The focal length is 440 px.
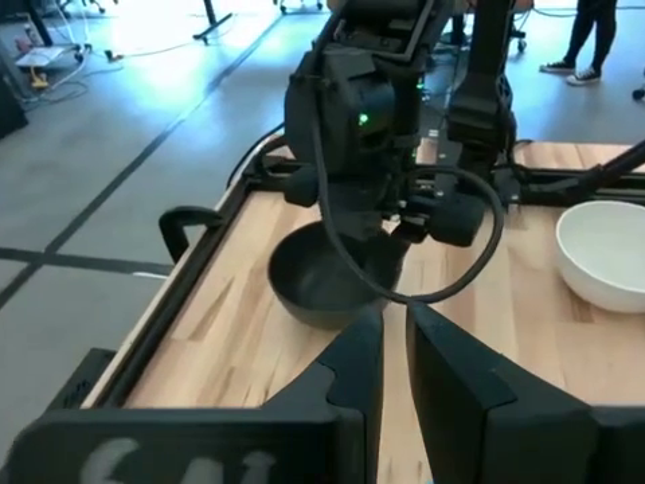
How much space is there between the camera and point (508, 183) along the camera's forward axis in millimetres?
635

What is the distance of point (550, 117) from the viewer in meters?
2.550

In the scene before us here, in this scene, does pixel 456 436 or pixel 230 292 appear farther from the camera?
pixel 230 292

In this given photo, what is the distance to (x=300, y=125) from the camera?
1.024 ft

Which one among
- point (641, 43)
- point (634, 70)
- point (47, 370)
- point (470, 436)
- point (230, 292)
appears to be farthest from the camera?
point (641, 43)

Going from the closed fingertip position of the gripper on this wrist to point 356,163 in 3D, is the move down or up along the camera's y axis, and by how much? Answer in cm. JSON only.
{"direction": "up", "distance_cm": 7.6}

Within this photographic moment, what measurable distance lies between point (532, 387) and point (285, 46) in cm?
442.7

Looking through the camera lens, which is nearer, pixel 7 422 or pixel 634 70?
pixel 7 422

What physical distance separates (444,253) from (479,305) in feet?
0.318

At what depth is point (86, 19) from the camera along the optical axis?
511.6cm

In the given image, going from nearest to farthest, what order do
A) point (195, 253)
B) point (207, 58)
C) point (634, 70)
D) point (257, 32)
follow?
point (195, 253) → point (634, 70) → point (207, 58) → point (257, 32)

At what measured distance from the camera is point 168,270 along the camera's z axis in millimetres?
1914

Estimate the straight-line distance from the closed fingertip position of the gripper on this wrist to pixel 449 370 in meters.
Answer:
0.040

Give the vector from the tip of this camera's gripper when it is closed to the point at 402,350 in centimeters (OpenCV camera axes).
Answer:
(7.2, 10.0, 36.8)

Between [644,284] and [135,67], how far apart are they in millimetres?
4392

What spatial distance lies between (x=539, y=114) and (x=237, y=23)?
353.4 cm

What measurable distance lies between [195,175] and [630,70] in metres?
3.048

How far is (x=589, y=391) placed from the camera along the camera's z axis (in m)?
0.413

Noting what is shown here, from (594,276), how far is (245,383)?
1.258 feet

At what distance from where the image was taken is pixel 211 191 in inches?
92.97

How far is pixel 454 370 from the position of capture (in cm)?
6.8

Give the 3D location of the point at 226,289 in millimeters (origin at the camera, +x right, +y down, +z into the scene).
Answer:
(-124, 63, 578)

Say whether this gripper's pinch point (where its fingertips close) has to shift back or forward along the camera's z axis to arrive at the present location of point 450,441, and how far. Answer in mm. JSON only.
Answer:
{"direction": "back", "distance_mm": 39}

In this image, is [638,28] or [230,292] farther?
[638,28]

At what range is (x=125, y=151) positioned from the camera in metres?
2.832

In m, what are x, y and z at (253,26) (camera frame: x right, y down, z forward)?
(-0.725, -2.279, 4.661)

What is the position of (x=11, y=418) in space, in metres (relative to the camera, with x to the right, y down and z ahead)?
(-1.007, 0.574, 1.463)
